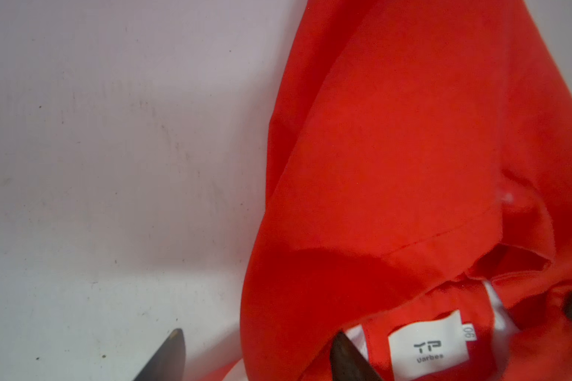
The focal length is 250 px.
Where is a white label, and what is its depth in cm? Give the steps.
Pixel: (427, 345)
Edges: (391, 358), (464, 336)
Size in the image = sqrt((464 - 391)^2 + (358 - 336)^2) = 76 px
Physical size: about 4.1 cm
Distance from the camera = focal length * physical size / size in the image = 250 * 4.1 / 76 = 13.5 cm
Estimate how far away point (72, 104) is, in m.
0.15
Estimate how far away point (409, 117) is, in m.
0.12
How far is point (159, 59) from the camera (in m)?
0.15
